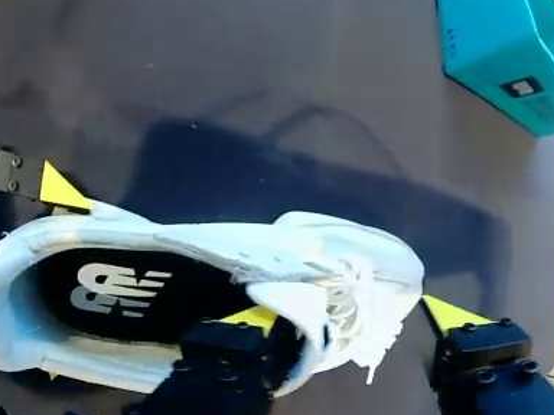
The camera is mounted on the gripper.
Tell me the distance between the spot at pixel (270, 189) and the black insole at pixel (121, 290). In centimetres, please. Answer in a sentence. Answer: distance from the spot at pixel (270, 189) to the black insole at pixel (121, 290) is roughly 13.0 centimetres
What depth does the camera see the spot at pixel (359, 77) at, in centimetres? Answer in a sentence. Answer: Along the camera's viewing axis, the spot at pixel (359, 77) is 26.6 centimetres out.
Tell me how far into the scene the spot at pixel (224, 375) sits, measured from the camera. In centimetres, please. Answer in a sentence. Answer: From the lens, the spot at pixel (224, 375) is about 7.4 centimetres away.
